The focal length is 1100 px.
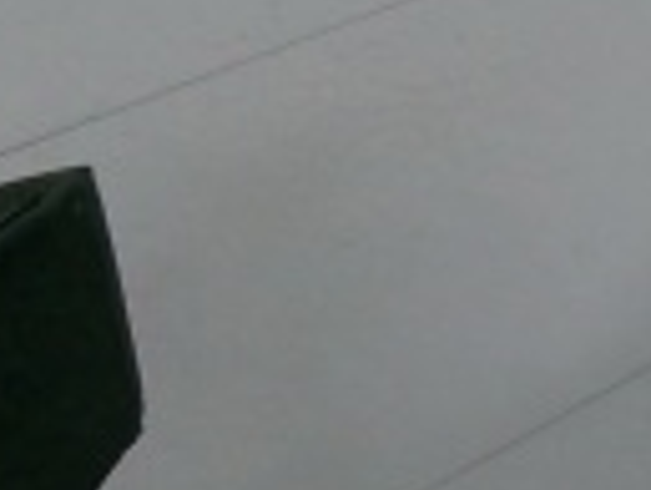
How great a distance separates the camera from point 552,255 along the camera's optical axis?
19.6 centimetres

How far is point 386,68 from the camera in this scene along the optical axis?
22.1 cm

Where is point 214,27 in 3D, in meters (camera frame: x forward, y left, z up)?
(0.229, 0.020, 0.042)

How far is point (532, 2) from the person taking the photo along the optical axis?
0.746 feet

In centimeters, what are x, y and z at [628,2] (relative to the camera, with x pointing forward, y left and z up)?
(22.6, -6.3, 5.1)

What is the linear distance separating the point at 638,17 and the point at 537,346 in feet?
0.261

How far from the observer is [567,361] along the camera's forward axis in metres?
0.185

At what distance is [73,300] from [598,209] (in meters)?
0.132

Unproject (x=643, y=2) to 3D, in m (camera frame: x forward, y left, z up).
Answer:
(0.225, -0.067, 0.051)

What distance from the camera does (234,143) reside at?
0.214 metres

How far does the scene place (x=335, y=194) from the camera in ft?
0.678

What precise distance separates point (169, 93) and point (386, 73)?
0.134 feet

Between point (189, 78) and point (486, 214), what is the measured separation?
64 mm

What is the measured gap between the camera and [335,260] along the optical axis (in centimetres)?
19.9

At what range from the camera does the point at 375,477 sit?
0.178m

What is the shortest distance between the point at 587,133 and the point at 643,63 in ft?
0.072

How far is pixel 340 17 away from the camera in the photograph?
0.228m

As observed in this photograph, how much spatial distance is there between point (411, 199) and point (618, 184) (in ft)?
0.128
